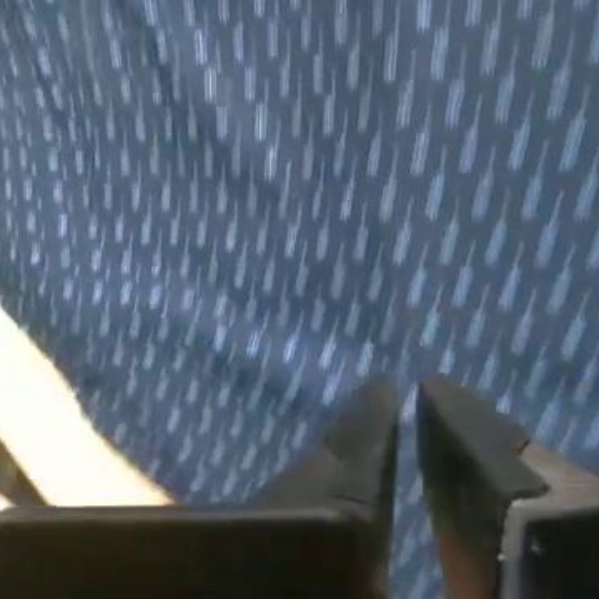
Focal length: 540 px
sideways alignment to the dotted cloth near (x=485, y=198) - 3.0 centimeters to the right
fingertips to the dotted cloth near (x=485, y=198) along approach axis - 7.6 centimeters
